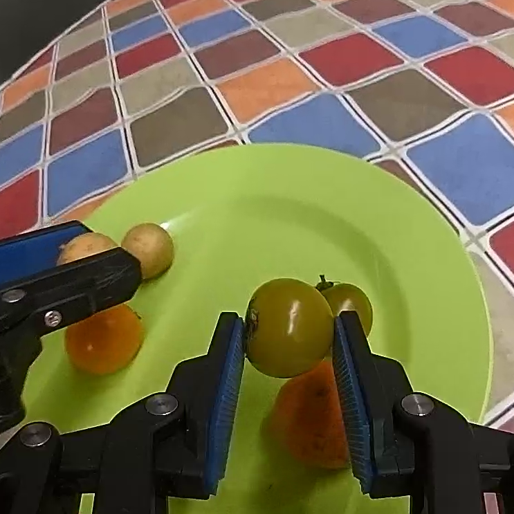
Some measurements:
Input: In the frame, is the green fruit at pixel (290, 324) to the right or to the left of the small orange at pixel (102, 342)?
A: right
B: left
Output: A
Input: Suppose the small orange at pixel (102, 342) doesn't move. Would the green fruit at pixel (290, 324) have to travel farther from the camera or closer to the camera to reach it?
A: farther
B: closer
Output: A
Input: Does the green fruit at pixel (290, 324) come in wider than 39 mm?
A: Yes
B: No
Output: B
